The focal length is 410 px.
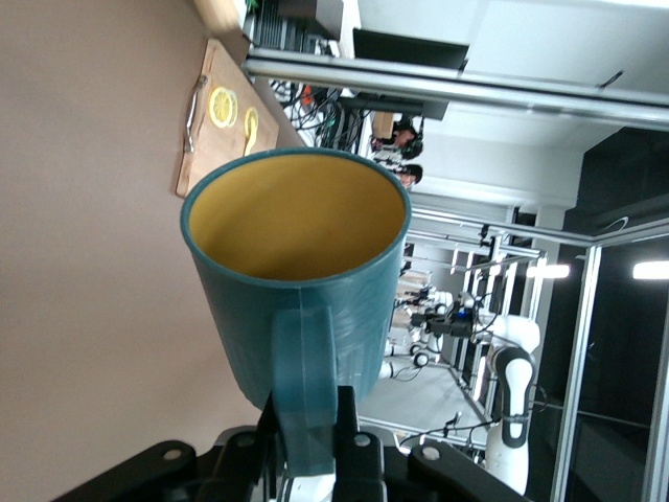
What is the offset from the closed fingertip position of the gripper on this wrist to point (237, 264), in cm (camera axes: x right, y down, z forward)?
(-3.4, -5.8, 1.6)

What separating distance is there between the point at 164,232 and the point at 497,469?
0.934 metres

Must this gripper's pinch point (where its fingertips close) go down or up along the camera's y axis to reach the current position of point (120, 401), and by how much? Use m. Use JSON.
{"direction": "down", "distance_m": 0.134}

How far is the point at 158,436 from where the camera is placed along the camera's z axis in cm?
65.7

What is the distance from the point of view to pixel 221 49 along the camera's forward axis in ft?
2.061

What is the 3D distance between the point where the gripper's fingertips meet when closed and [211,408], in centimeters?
78.5

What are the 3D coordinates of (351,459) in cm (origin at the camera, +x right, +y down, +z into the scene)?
(0.4, 5.4, 10.7)

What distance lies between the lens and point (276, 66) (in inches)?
28.93

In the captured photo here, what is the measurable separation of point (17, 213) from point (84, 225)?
3.06 inches

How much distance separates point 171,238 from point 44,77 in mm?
280

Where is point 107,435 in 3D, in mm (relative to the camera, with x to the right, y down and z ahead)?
(-302, 236, 526)

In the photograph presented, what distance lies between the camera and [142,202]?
0.519 meters

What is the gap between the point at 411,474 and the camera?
10.8 centimetres

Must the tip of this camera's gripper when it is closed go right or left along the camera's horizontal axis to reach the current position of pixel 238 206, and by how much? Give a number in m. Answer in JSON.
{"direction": "left", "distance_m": 0.031}

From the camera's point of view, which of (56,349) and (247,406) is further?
(247,406)

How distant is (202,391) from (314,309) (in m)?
0.763

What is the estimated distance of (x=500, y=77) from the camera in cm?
68.6

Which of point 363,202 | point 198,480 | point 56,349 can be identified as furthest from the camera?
point 56,349

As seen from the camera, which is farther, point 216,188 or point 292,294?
point 216,188

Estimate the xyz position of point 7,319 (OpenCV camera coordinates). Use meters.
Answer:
(-0.296, 0.057, 0.361)

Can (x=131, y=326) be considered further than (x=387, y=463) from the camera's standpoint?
Yes

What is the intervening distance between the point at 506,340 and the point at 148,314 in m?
0.846

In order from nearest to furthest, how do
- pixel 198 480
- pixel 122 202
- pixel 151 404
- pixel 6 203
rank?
pixel 198 480
pixel 6 203
pixel 122 202
pixel 151 404

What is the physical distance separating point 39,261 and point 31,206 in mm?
54

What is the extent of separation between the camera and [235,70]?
2.252ft

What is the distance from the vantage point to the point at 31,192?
0.362m

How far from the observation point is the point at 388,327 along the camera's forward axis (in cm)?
16.8
